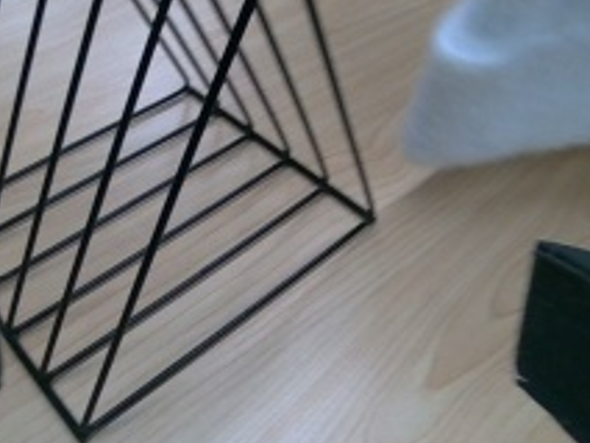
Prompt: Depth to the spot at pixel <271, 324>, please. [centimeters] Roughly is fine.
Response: 29

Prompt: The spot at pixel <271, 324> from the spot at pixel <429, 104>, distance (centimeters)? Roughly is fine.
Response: 14

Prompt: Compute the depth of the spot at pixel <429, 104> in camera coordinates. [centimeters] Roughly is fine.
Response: 33

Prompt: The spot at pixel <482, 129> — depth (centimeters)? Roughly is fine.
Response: 33

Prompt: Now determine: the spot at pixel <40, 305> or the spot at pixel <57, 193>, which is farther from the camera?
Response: spot at pixel <57, 193>

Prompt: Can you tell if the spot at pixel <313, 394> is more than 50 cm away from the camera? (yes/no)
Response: no

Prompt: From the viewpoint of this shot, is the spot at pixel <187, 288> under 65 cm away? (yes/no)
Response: yes

